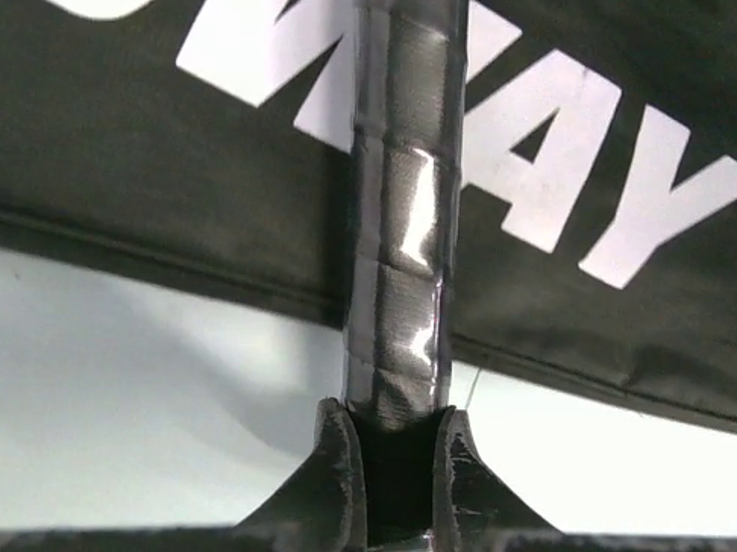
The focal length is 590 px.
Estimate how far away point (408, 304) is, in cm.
13.0
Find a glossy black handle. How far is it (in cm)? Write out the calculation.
Pixel: (411, 46)
Endpoints: (356, 205), (457, 209)
Size in pixels = √((457 - 356)² + (209 - 205)²) = 101 px
Actual size ≈ 2.3 cm
Depth = focal length · actual size / size in pixels = 590 · 2.3 / 101 = 13.4 cm
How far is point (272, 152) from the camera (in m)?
0.142
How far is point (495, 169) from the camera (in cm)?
15.5
